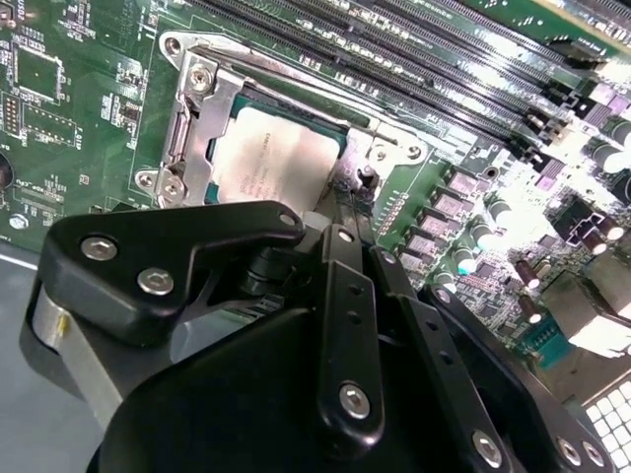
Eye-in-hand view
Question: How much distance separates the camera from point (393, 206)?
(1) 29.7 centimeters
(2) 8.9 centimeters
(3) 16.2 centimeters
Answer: (3) 16.2 centimeters

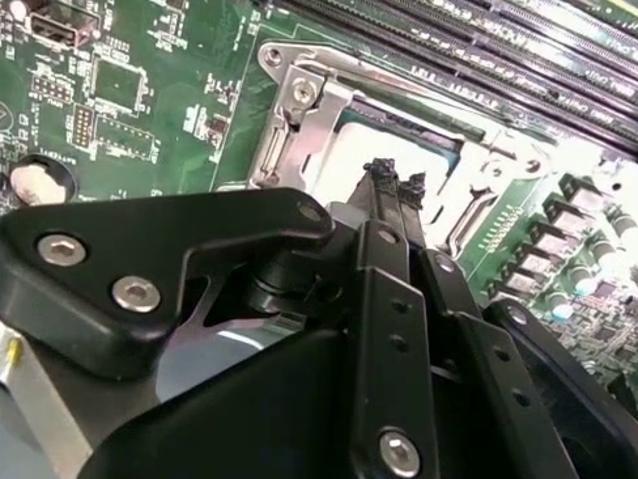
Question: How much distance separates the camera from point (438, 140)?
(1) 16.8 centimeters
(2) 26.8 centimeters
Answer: (1) 16.8 centimeters

